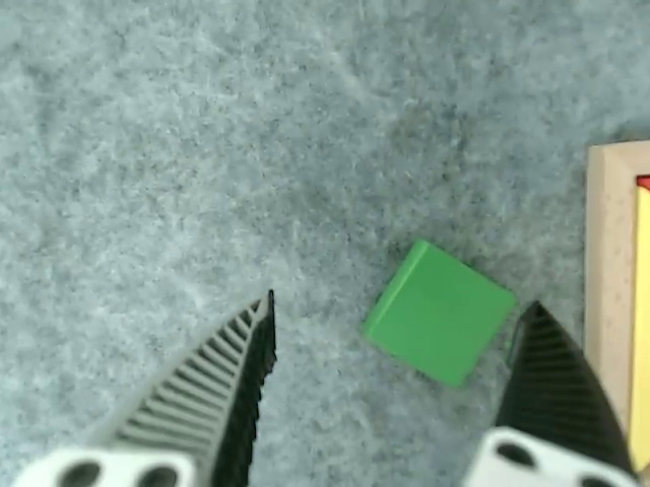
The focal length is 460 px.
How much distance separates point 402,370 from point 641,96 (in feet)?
0.348

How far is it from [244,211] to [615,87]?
0.112m

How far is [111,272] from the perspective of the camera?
0.134 metres

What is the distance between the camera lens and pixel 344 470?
0.493ft

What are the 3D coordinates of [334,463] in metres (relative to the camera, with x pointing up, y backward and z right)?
(-0.072, -0.150, 0.006)

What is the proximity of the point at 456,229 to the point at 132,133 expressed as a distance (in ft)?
0.314

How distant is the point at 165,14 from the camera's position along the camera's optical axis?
124 millimetres

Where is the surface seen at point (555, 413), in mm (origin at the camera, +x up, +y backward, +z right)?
(-31, -82, 42)

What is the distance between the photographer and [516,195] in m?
0.135

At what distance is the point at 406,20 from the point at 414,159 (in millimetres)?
38

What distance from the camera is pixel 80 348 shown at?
139 mm

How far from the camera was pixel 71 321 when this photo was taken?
0.137 meters

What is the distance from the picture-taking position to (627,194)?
5.20 inches

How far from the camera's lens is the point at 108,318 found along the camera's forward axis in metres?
0.137

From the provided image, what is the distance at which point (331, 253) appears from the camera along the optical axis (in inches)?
5.34

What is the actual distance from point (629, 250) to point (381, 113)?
0.082 m

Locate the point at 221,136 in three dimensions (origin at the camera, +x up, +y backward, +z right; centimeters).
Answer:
(2.9, -12.9, -2.6)

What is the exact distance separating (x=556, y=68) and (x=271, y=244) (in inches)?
3.72
